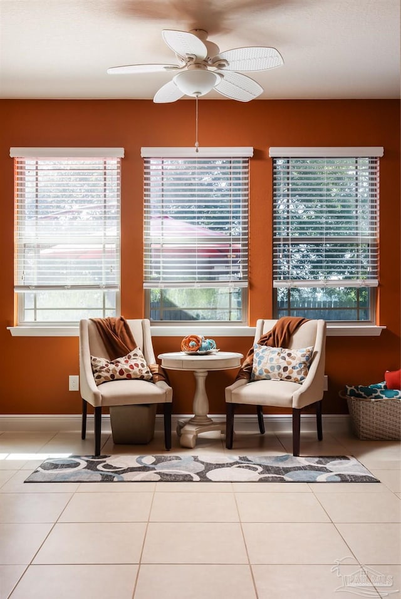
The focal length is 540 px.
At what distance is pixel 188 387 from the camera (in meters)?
4.51

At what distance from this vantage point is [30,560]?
2189 millimetres

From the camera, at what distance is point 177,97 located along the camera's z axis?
3.54m

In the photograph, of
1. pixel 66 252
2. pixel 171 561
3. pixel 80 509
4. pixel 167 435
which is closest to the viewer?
pixel 171 561

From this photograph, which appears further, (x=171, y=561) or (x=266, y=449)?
(x=266, y=449)

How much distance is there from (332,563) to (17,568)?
1.26m

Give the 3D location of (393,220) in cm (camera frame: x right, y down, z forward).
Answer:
(163, -67, 453)

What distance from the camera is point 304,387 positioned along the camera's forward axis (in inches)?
148

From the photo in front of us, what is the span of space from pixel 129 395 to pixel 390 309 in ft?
7.65

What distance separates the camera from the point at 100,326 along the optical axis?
13.7ft

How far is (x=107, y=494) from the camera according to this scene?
2.97 metres

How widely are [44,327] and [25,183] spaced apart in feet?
4.05

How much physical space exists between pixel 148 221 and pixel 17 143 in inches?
50.3

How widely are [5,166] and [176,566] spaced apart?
358 cm

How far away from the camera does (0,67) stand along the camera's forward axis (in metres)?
3.89

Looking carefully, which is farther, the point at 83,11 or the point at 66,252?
the point at 66,252

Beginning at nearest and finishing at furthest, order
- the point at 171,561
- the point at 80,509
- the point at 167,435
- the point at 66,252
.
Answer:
the point at 171,561 → the point at 80,509 → the point at 167,435 → the point at 66,252

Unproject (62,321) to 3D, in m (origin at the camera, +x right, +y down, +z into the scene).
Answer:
(-1.18, 0.19, 4.57)

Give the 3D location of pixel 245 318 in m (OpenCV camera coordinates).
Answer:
(0.39, 0.17, 4.59)

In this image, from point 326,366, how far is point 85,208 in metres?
2.43

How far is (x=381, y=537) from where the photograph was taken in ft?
7.91

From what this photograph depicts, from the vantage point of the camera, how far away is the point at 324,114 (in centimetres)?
453

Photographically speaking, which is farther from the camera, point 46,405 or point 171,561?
point 46,405
